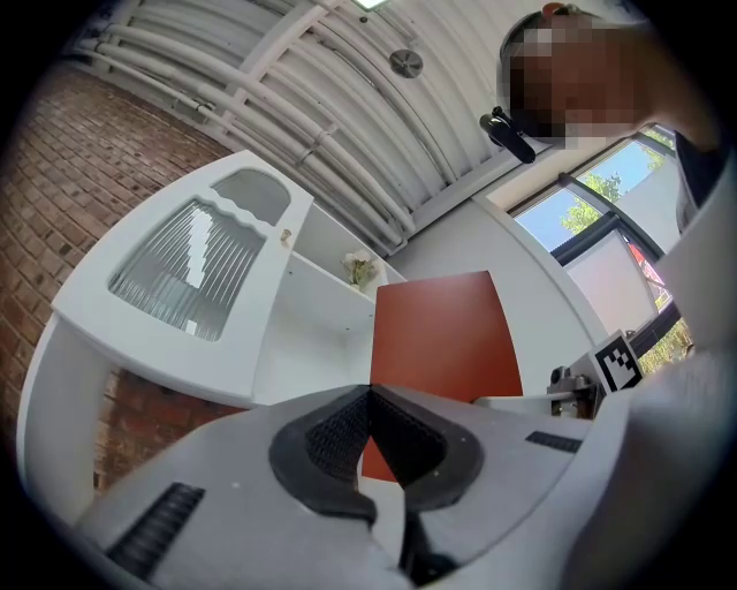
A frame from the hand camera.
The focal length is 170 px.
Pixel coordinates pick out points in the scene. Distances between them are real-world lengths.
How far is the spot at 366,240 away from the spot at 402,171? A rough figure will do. I get 0.8 meters.
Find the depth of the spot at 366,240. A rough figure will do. Maybe 1.6 meters.
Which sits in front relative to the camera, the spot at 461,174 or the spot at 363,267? The spot at 363,267 is nearer the lens.
